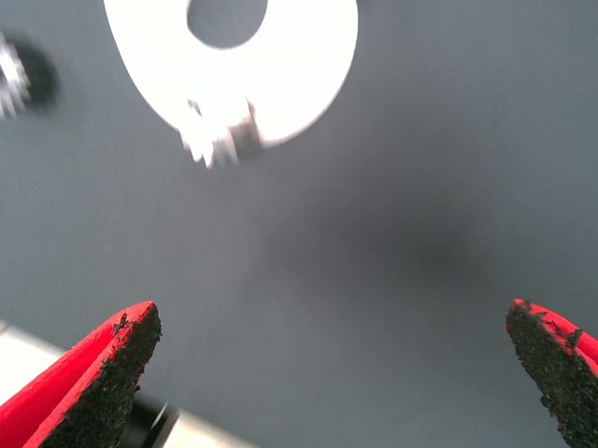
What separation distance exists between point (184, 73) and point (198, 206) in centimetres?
8.9

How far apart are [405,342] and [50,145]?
0.294m

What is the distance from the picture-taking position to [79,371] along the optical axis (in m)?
0.071

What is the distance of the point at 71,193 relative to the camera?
0.254 meters

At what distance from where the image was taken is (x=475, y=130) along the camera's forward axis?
22.1 centimetres

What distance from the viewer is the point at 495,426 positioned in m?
0.298

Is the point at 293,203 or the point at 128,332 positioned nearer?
the point at 128,332

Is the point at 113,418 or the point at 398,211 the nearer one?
the point at 113,418

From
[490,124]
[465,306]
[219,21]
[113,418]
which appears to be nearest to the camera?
[113,418]

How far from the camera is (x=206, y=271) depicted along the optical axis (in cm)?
27.4

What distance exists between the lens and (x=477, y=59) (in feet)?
0.678

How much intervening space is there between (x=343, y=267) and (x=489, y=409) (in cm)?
17.7

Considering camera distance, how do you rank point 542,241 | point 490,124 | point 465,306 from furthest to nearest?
point 465,306 > point 542,241 > point 490,124

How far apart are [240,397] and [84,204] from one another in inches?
7.97

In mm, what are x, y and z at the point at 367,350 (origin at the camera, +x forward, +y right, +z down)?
(285, 50, 105)

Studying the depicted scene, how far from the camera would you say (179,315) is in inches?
11.35

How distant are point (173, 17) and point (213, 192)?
4.25 inches

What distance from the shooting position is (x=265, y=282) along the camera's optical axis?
0.273 meters

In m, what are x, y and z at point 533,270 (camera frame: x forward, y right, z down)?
(0.250, 0.161, 0.036)

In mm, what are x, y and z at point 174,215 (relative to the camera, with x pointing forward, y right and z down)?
(257, -94, -3)

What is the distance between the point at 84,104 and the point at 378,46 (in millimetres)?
190

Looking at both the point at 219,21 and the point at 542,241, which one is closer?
the point at 219,21

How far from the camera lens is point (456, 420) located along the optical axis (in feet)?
0.982
